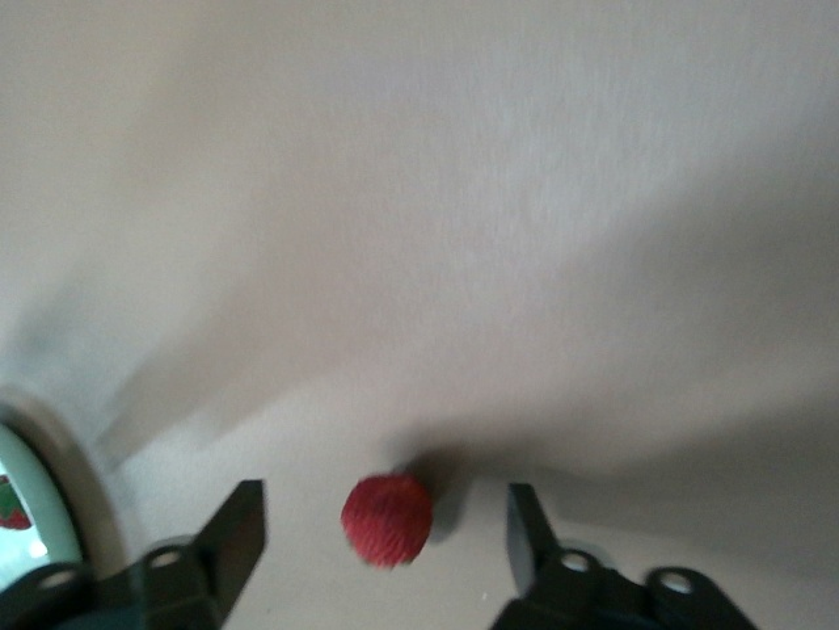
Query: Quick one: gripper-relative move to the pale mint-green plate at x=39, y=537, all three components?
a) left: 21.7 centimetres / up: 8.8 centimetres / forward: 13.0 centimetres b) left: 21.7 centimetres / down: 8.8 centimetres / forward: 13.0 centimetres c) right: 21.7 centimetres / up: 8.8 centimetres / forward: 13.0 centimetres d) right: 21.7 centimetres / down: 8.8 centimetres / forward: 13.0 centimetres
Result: b) left: 21.7 centimetres / down: 8.8 centimetres / forward: 13.0 centimetres
